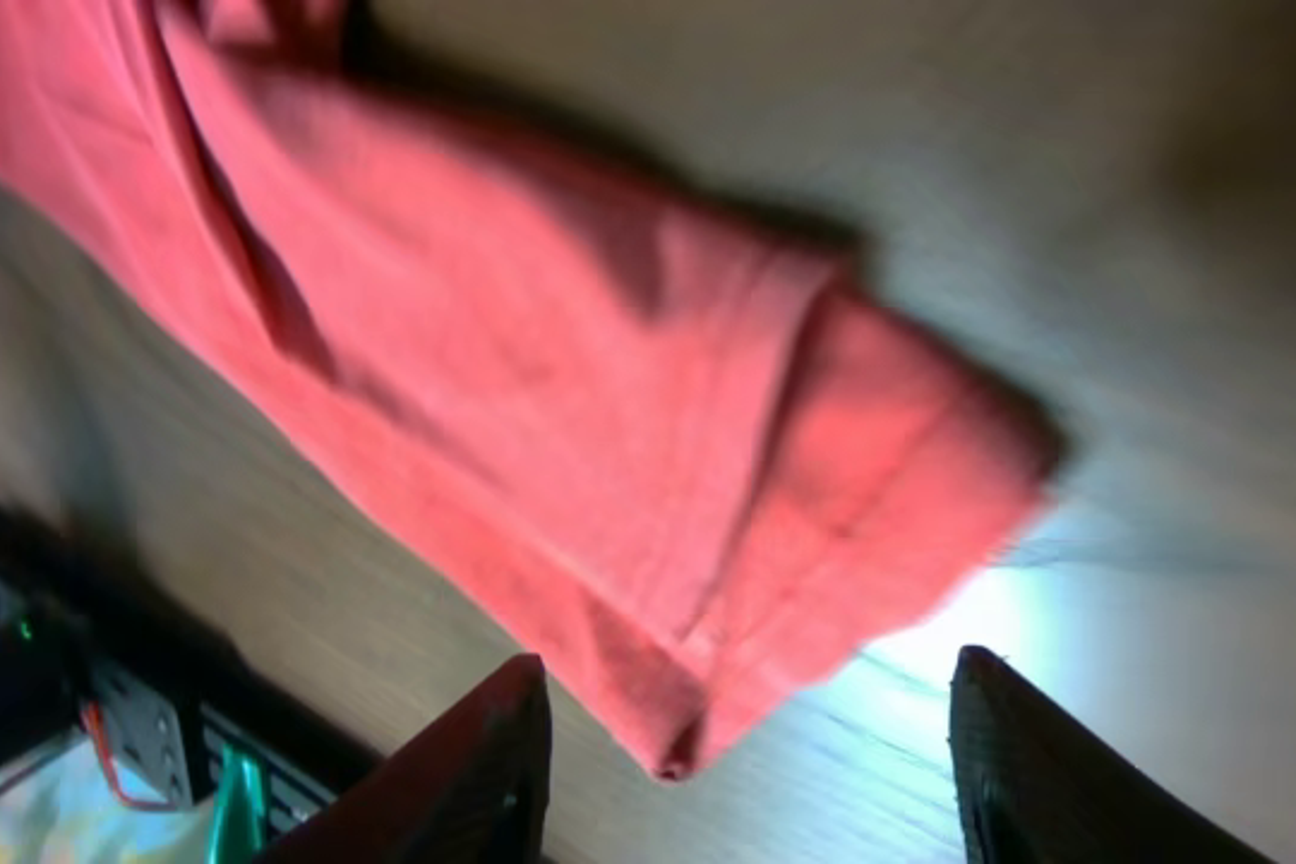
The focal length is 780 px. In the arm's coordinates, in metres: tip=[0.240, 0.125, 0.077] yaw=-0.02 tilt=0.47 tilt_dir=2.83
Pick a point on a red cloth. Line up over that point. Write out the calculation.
Red cloth: pixel (594, 382)
Going straight down, the gripper lands at: (915, 493)
Offset right in the image ≈ -0.073 m
Offset up in the image ≈ 0.018 m
Image right, in the arm's axes = (cos(yaw), sin(yaw)) = (cos(-0.02), sin(-0.02)) = (1.000, -0.020)
Image up, in the arm's axes = (-sin(yaw), cos(yaw)) = (0.020, 1.000)
Move = offset right · image right + offset up · image up = -0.073 · (1.000, -0.020) + 0.018 · (0.020, 1.000) = (-0.073, 0.019) m
Goal = tip + move = (0.240, 0.125) + (-0.073, 0.019) = (0.167, 0.144) m
Distance to move = √((-0.073)² + 0.019²) = 0.075 m
Already lined up (within 0.02 m)? 0.075 ≥ 0.02, so no
